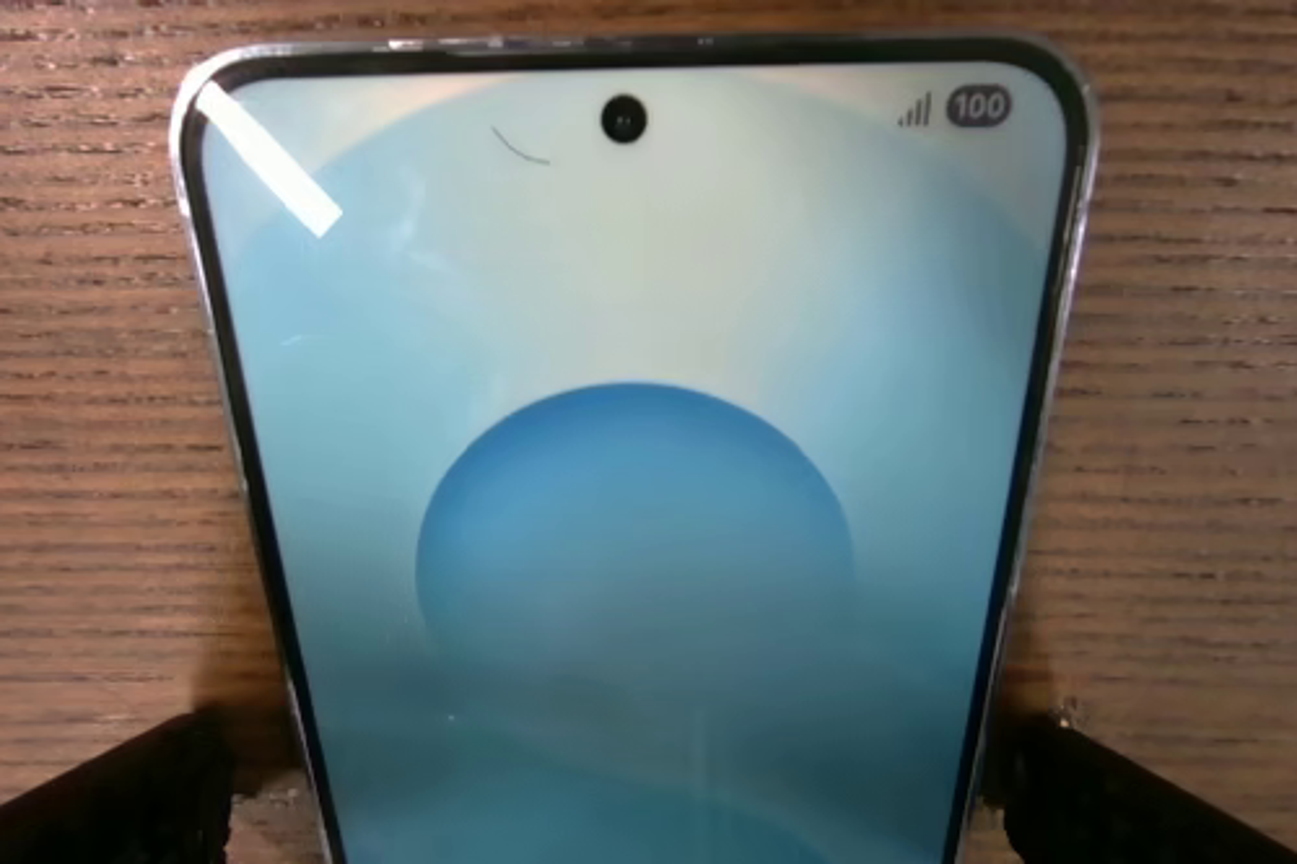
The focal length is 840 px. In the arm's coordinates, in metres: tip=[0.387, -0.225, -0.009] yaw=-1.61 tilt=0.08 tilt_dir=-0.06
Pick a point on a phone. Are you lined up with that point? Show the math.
Phone: at (636, 284)
Where the gripper would land: (625, 767)
Error right in the picture ~ 0.000 m
Error up in the picture ~ 0.055 m
Picture right, in the arm's axes = (cos(yaw), sin(yaw)) = (cos(-1.61), sin(-1.61)) = (-0.039, -0.999)
Picture up, in the arm's axes = (-sin(yaw), cos(yaw)) = (0.999, -0.039)
Move = error right * picture right + error up * picture up = 0.000 * (-0.039, -0.999) + 0.055 * (0.999, -0.039) = (0.055, -0.002) m
Goal = tip + move = (0.387, -0.225) + (0.055, -0.002) = (0.442, -0.227) m
Length of the move = sqrt(0.055**2 + (-0.002)**2) = 0.055 m
Lined up (within 0.02 m)? 0.055 >= 0.02, so no
